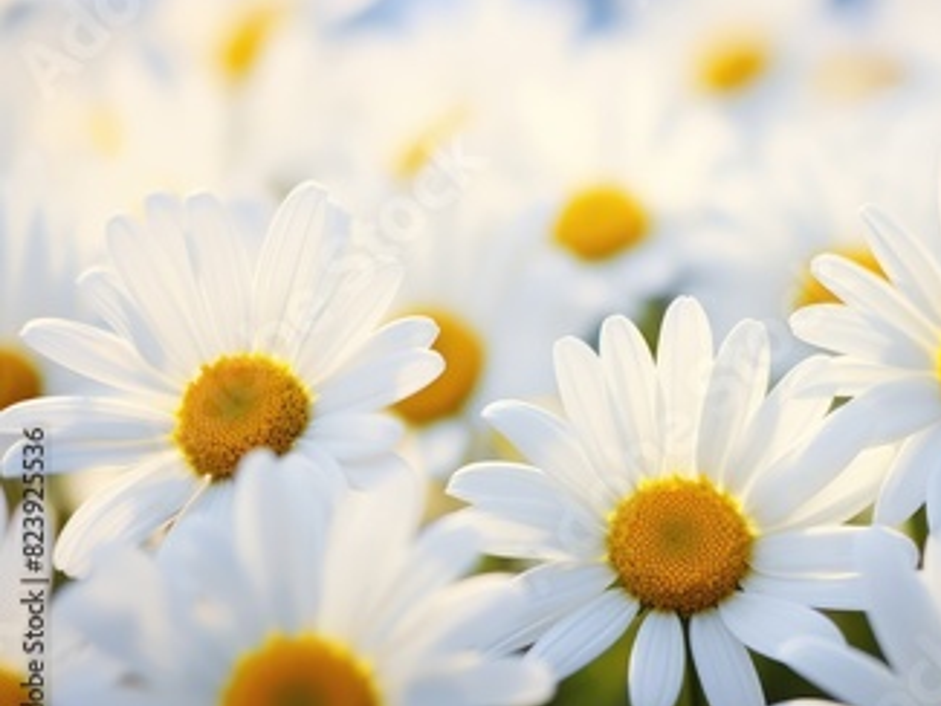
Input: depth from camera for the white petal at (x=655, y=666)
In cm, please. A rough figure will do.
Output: Estimated at 26 centimeters.
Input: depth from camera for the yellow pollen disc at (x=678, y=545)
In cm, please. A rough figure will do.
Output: Estimated at 27 centimeters.
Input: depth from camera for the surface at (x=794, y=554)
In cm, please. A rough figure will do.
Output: Estimated at 27 centimeters.
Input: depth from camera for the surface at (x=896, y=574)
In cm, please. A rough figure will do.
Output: Estimated at 25 centimeters.
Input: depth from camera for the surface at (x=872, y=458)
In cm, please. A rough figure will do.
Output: Estimated at 28 centimeters.
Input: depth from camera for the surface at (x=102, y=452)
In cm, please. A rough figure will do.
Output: Estimated at 28 centimeters.
